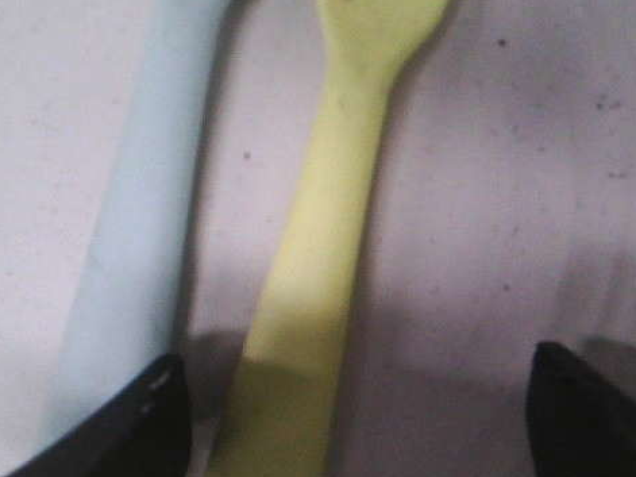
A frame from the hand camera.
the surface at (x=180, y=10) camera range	12.3 cm
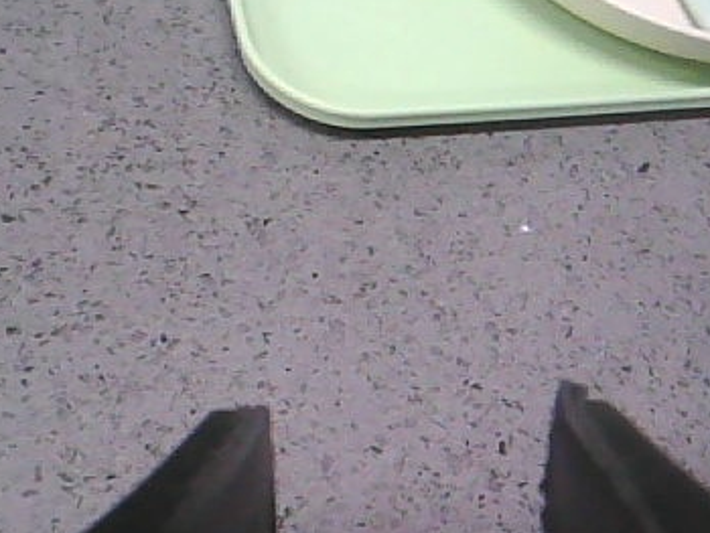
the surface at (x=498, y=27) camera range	34.2 cm
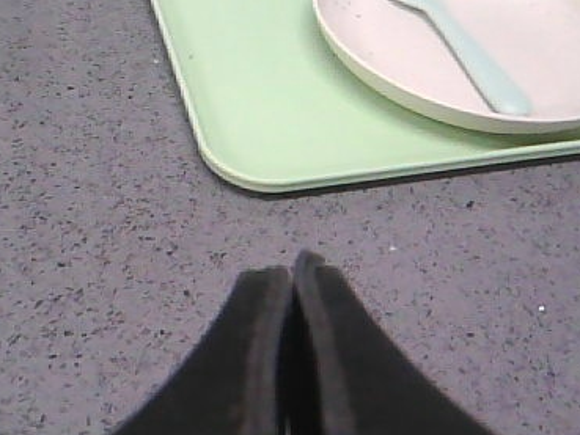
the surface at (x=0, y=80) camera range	39.7 cm
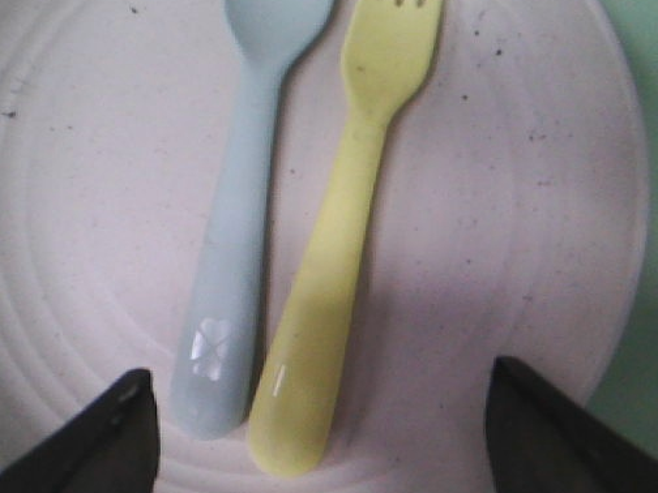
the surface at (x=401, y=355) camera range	18.0 cm
